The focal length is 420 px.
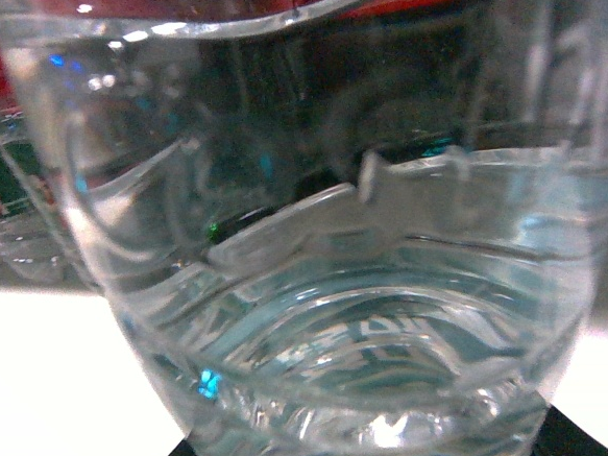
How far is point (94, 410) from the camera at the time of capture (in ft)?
0.737

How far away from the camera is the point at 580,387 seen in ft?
0.607

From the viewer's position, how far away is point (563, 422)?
0.070m

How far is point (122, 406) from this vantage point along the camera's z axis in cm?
22.4

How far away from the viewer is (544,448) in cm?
6.6

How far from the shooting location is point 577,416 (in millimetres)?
174

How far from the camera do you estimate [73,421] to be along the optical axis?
8.70 inches
